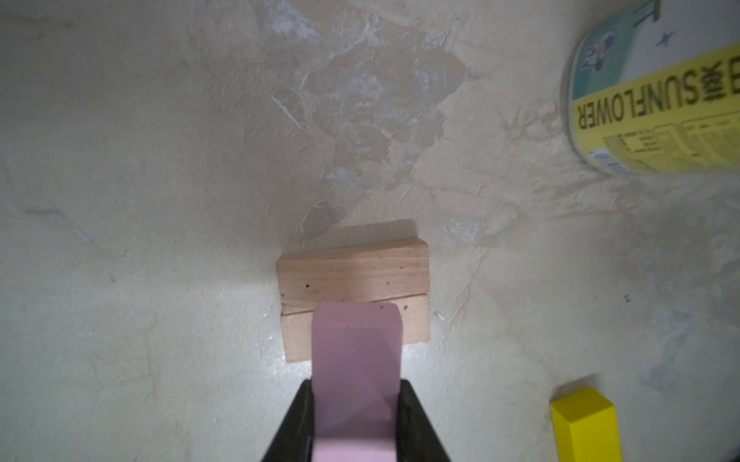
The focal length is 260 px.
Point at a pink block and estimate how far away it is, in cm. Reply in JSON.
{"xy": [355, 331], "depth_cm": 8.2}
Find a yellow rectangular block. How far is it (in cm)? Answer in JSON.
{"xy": [584, 414], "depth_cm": 15.4}
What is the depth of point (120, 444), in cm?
14.3
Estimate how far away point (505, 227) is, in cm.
14.8
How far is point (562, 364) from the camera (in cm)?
16.4
